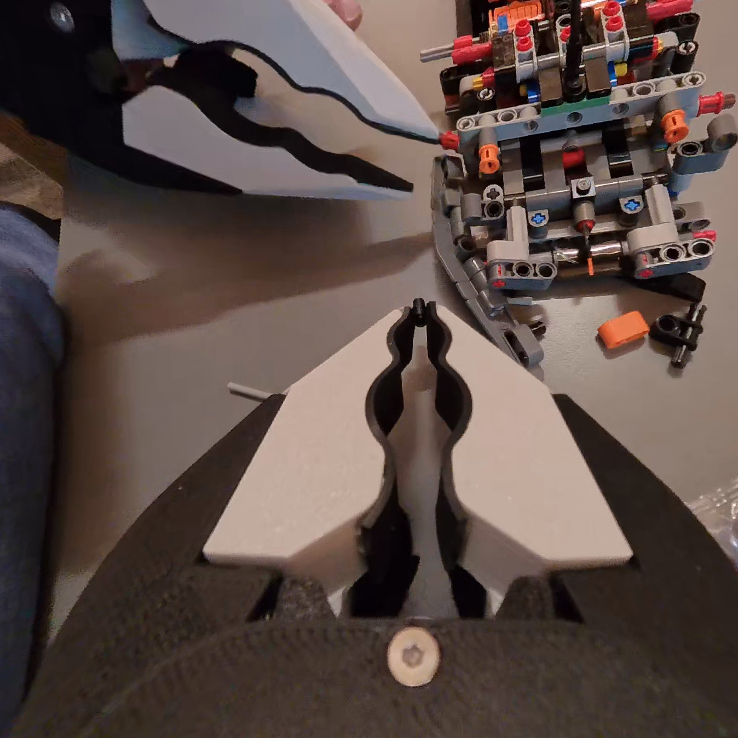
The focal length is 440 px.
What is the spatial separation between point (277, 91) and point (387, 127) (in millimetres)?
130

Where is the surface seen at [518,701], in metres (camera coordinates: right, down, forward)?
(0.016, 0.035, 0.046)

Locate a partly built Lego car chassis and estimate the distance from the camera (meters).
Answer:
(576, 145), 0.159 meters

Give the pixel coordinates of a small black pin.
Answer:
(420, 310)

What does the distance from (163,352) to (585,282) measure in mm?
185

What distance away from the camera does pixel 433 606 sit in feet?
0.478

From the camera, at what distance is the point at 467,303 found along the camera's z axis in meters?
0.169

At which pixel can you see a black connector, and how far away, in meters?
(684,333), 0.138 meters

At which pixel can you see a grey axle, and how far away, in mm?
(246, 390), 191 mm

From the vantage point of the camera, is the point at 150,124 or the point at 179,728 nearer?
the point at 179,728

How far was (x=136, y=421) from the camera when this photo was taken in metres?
0.206

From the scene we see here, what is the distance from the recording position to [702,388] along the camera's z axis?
0.137 metres

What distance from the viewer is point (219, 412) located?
0.194 metres

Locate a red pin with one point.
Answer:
(448,138)

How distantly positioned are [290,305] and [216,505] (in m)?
0.134

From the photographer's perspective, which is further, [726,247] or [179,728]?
[726,247]

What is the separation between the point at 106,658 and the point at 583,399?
142mm

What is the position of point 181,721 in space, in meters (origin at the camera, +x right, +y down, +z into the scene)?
(-0.018, 0.035, 0.049)

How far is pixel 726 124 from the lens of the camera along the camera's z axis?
0.125m

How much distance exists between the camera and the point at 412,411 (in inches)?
6.59

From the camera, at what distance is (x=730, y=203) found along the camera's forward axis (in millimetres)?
150

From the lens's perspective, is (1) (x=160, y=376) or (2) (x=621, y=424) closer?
(2) (x=621, y=424)
